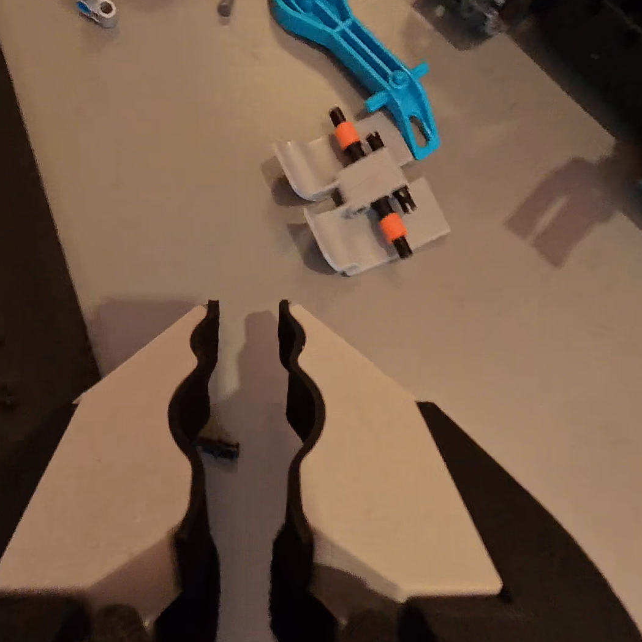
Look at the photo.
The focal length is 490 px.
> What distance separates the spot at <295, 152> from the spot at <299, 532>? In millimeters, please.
150 mm or so.
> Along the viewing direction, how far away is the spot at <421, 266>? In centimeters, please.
I'd say 19.9 cm.
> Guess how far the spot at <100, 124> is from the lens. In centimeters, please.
Roughly 19.5 cm.
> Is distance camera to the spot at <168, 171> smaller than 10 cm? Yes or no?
No.
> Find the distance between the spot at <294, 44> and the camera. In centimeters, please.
I'd say 21.2 cm.
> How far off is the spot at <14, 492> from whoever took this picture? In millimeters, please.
Its depth is about 67 mm.
